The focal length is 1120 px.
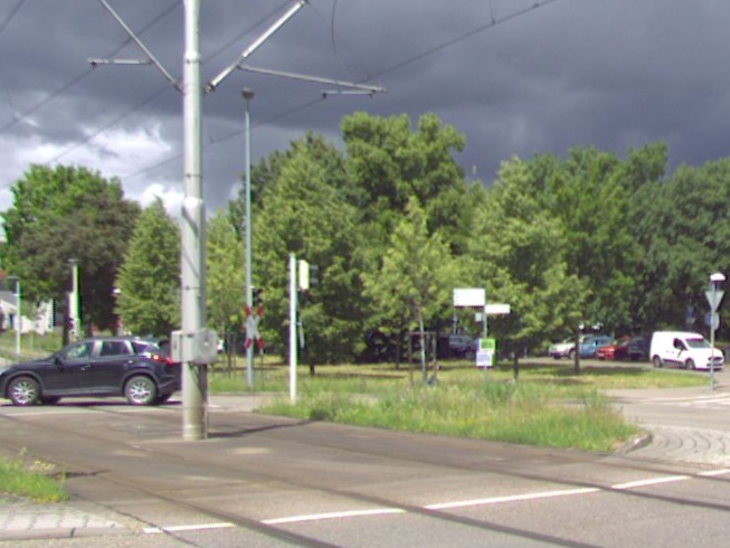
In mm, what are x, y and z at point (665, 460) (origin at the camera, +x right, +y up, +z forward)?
(3574, -2148, 12844)

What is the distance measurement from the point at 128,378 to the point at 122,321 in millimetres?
40032

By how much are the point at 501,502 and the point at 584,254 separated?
3880 centimetres

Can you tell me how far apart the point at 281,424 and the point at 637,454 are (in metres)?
8.16

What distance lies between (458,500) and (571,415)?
23.6 ft

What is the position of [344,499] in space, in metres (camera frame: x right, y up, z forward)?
(-0.17, -1.98, 10.20)

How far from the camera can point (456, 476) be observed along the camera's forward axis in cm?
1142

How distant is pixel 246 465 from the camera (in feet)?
44.1

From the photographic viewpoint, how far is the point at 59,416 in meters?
23.8

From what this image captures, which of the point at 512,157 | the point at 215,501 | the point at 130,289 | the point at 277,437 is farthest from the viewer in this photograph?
the point at 130,289

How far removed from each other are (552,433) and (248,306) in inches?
939

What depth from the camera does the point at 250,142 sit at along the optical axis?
34.2 metres

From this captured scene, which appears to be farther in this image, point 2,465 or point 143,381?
point 143,381

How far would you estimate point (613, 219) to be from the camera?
47.2m

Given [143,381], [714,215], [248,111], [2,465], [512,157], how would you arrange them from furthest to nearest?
[714,215] > [512,157] > [248,111] > [143,381] > [2,465]

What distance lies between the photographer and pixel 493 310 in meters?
35.9

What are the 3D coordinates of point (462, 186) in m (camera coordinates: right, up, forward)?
(5.37, 4.60, 60.80)

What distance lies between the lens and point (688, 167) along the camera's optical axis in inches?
2458

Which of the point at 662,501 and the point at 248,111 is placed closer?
the point at 662,501

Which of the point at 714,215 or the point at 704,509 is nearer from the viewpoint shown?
the point at 704,509

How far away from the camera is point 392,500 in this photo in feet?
32.7

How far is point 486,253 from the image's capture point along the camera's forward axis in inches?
1701

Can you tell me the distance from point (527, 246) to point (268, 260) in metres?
10.8
